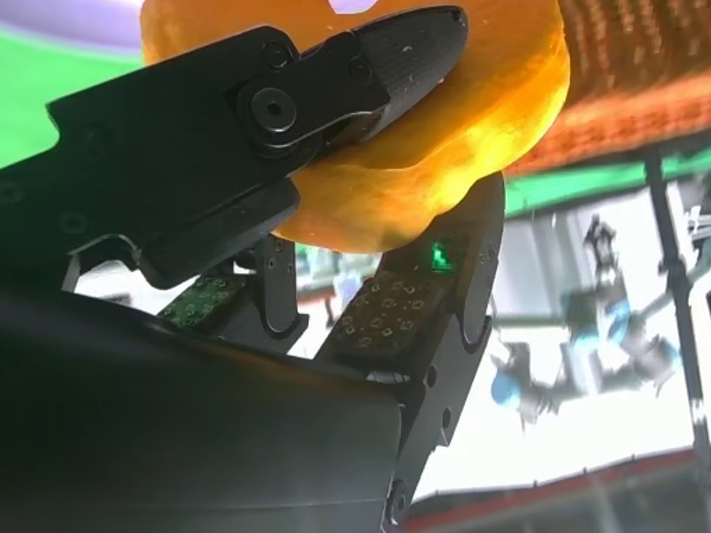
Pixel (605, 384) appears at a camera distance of 1.7 meters.
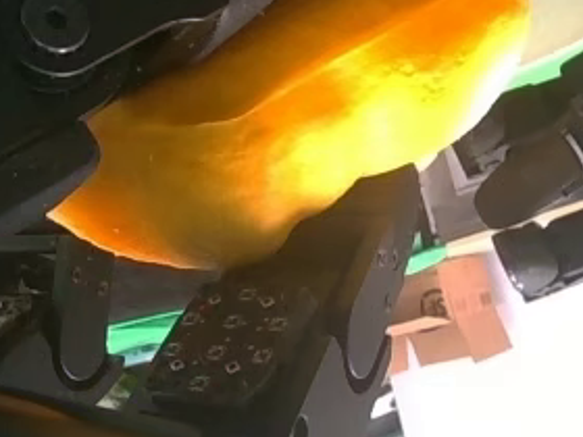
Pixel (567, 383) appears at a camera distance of 2.4 meters.
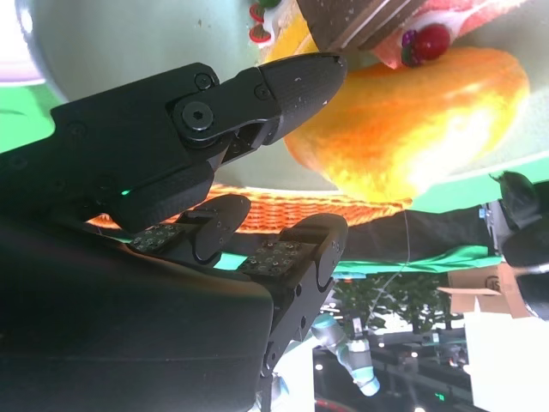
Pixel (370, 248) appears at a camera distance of 1.0 meters.
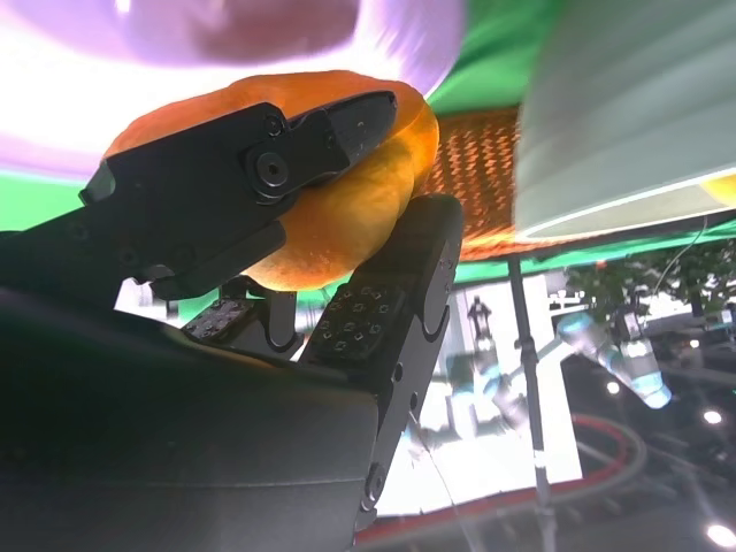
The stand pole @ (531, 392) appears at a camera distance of 0.9 meters.
